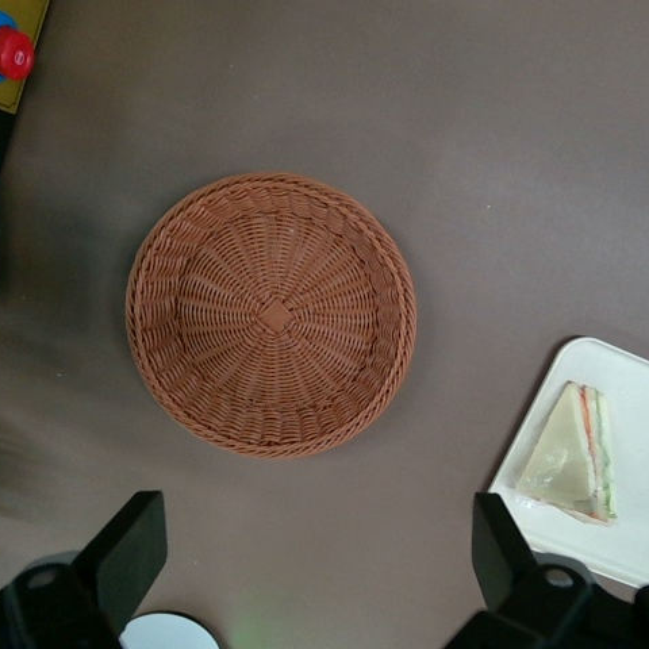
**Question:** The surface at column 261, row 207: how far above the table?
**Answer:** 2.3cm

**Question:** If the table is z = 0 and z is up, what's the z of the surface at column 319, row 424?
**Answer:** 3.7cm

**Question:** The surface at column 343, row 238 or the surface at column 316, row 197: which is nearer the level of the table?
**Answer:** the surface at column 343, row 238

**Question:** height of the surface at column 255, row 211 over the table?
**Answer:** 1.7cm

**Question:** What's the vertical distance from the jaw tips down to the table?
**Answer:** 42.7cm

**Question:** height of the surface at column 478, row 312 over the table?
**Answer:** 0.0cm

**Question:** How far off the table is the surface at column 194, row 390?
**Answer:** 2.6cm

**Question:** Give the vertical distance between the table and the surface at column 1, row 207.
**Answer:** 0.0cm

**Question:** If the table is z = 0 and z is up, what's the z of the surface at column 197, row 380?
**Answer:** 1.8cm

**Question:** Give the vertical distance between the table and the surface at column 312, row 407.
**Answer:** 2.0cm

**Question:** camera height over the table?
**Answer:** 57.6cm

